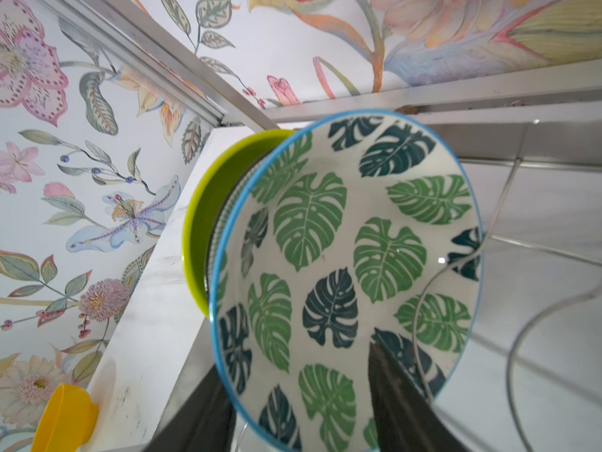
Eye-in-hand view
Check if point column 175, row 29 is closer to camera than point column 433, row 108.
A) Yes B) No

B

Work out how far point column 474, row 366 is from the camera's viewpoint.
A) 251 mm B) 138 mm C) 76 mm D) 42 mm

B

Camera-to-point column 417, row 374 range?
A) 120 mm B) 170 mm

A

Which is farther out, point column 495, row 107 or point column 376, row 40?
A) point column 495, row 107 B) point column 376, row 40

B

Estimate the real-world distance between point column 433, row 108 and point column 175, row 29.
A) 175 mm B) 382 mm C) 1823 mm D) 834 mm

B

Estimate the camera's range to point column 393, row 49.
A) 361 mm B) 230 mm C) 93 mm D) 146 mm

B

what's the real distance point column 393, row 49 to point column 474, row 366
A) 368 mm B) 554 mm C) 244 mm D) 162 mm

C

